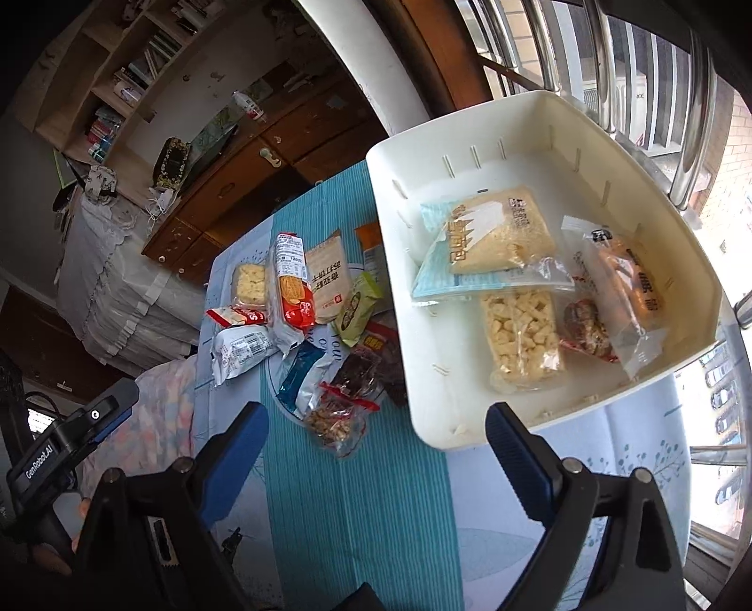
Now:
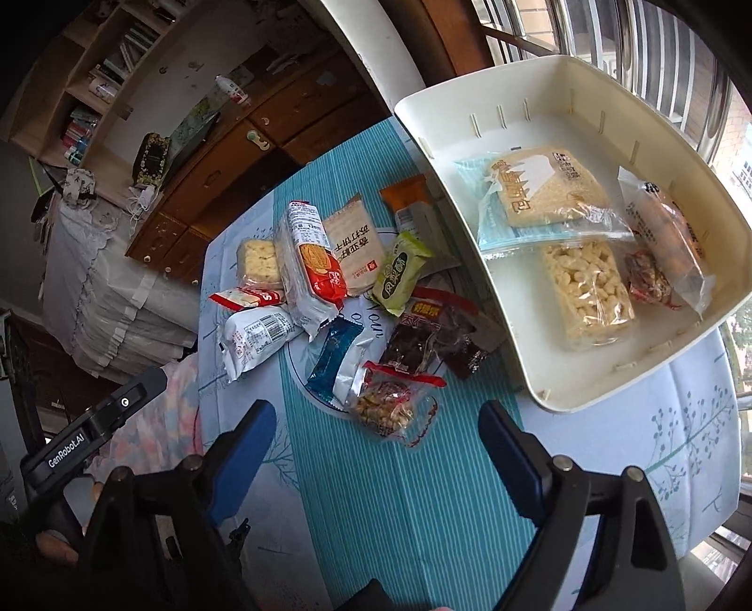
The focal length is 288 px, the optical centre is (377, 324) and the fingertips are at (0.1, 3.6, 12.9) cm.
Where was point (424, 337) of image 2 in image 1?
[367, 367]
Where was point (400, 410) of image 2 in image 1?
[339, 425]
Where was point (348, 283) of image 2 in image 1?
[318, 312]
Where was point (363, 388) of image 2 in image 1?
[319, 404]
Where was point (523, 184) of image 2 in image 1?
[467, 233]
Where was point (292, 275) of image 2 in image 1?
[272, 301]
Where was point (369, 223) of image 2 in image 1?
[342, 259]
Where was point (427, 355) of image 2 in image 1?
[367, 383]
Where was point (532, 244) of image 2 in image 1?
[464, 293]
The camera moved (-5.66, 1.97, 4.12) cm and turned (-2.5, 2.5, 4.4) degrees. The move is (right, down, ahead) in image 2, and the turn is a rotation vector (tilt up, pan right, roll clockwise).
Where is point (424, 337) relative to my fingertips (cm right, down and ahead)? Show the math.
In image 1: (367, 367)
Lens distortion: small
Corrected for the turn = (367, 367) rotated by (2.5, -2.5, -4.4) degrees = (357, 355)
Parallax in x = 357 - 424 = -67 px
Pixels from centre = 357 - 377 = -20 px
Depth = (focal length * move right - pixels from centre * move ahead) / parallax = (288 * (-5.66) - (-20) * 4.12) / (-67) = (-1630.08 - (-82.4)) / (-67) = -1547.68 / (-67) = 23.1 cm
Right of the camera = (x - centre x) * depth / focal length = (424 - 377) * 23.1 / 288 = 3.8 cm
Down from the camera = (y - centre y) * depth / focal length = (337 - 324) * 23.1 / 288 = 1.0 cm
Offset = (right, down, depth) - fingertips = (3.8, 1.0, 23.1) - (0.1, 3.6, 12.9) = (3.7, -2.6, 10.2) cm
Between the fingers? no
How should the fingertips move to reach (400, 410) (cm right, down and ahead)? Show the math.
In image 1: (339, 425)
Lens distortion: small
Corrected for the turn = (339, 425) rotated by (2.5, -2.5, -4.4) degrees = (334, 415)
Parallax in x = 334 - 400 = -66 px
Pixels from centre = 334 - 377 = -43 px
Depth = (focal length * move right - pixels from centre * move ahead) / parallax = (288 * (-5.66) - (-43) * 4.12) / (-66) = (-1630.08 - (-177.16)) / (-66) = -1452.92 / (-66) = 22.0 cm
Right of the camera: about 1.8 cm
Down from the camera: about 6.8 cm
Offset = (right, down, depth) - fingertips = (1.8, 6.8, 22.0) - (0.1, 3.6, 12.9) = (1.7, 3.2, 9.1) cm
Between the fingers? no
